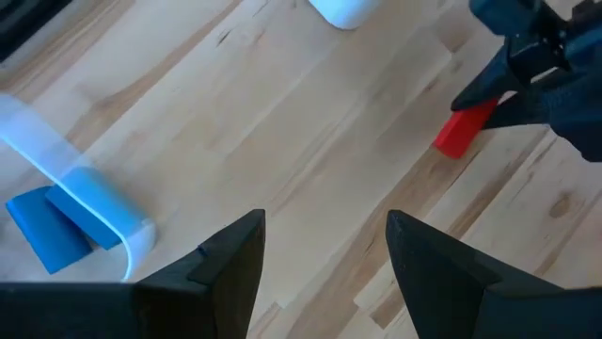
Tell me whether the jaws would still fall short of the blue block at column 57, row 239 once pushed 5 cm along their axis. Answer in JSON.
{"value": true}
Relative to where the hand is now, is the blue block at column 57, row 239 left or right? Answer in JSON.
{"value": "left"}
